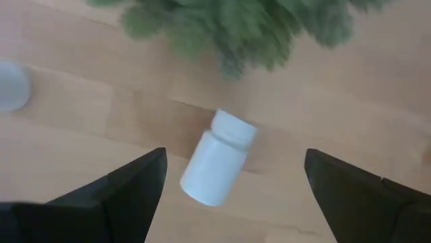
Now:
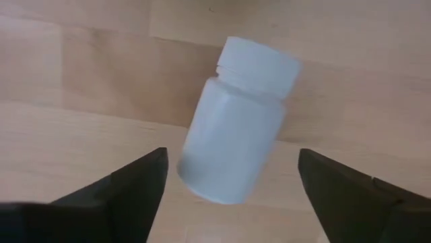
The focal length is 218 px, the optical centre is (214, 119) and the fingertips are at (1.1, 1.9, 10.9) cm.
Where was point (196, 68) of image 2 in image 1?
[195, 120]
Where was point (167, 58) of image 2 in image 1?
[179, 113]
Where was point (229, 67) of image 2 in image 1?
[218, 126]
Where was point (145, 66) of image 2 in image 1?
[164, 116]
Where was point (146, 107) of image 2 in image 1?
[161, 142]
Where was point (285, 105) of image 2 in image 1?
[248, 150]
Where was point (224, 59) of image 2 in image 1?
[216, 122]
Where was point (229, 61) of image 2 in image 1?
[219, 123]
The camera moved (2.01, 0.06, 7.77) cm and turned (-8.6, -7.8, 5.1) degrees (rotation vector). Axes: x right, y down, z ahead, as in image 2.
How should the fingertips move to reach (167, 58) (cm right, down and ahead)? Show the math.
Same point in image 1: (179, 113)
Lens distortion: small
Corrected for the turn = (179, 113) rotated by (8.6, 7.8, -5.1) degrees = (207, 82)
Parallax in x = 207 − 167 = 40 px
Pixels from centre = 207 − 214 = -7 px
Depth = (focal length × move right − pixels from centre × move ahead) ÷ parallax = (218 × 2.01 − (-7) × 7.77) ÷ 40 = (438.18 − (-54.39)) ÷ 40 = 492.57 ÷ 40 = 12.3 cm
Right of the camera = (x − centre x) × depth ÷ focal length = (167 − 214) × 12.3 ÷ 218 = -2.7 cm
Down from the camera = (y − centre y) × depth ÷ focal length = (58 − 119) × 12.3 ÷ 218 = -3.4 cm
From the fingertips = (right, down, depth) − fingertips = (-2.7, -3.4, 12.3) − (1.1, 1.9, 10.9) = (-3.8, -5.3, 1.4) cm
Between the fingers? no
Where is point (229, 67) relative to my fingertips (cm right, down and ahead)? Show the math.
Same point in image 1: (218, 126)
Lens distortion: small
Corrected for the turn = (218, 126) rotated by (8.6, 7.8, -5.1) degrees = (247, 91)
Parallax in y = 91 − 67 = 24 px
Pixels from centre = 91 − 119 = -28 px
Depth = (focal length × move down − pixels from centre × move ahead) ÷ parallax = (218 × 0.06 − (-28) × 7.77) ÷ 24 = (13.08 − (-217.56)) ÷ 24 = 230.64 ÷ 24 = 9.6 cm
Right of the camera = (x − centre x) × depth ÷ focal length = (229 − 214) × 9.6 ÷ 218 = 0.7 cm
Down from the camera = (y − centre y) × depth ÷ focal length = (67 − 119) × 9.6 ÷ 218 = -2.3 cm
From the fingertips = (right, down, depth) − fingertips = (0.7, -2.3, 9.6) − (1.1, 1.9, 10.9) = (-0.4, -4.2, -1.3) cm
Between the fingers? no
